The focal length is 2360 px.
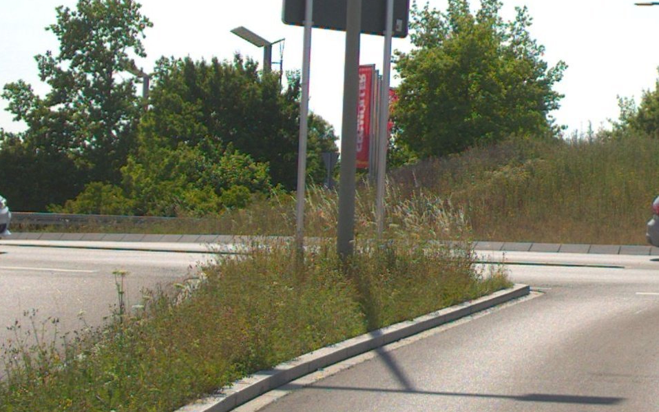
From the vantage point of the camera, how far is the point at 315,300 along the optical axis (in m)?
17.9

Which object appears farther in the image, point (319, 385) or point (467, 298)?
point (467, 298)

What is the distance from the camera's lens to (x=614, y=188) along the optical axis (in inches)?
1897

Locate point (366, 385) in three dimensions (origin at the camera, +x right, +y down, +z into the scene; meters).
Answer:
(0.23, 1.10, 14.60)

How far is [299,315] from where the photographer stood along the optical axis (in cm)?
1751

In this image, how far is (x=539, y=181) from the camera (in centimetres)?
4948

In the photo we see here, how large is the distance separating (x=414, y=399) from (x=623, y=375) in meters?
2.19

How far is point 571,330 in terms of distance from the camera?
1923 cm

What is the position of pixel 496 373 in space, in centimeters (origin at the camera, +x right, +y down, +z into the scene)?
(110, 109, 1546)

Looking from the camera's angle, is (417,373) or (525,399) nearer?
(525,399)

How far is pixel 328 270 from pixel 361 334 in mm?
2617

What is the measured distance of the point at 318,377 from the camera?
590 inches

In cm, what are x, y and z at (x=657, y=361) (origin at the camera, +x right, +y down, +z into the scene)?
(234, 110, 1678)

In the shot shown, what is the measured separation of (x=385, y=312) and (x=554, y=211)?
2893 cm

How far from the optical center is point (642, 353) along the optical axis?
17.3 m

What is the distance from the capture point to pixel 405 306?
18.5m

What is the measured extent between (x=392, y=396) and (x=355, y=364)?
1857mm

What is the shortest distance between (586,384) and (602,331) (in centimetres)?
450

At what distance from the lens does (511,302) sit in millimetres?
21897

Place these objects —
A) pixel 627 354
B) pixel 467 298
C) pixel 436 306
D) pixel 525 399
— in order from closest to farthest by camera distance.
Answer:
pixel 525 399 → pixel 627 354 → pixel 436 306 → pixel 467 298

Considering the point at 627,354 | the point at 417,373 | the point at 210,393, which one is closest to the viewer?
the point at 210,393

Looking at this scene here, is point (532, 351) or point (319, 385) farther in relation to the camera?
point (532, 351)

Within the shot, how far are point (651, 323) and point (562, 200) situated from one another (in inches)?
1108
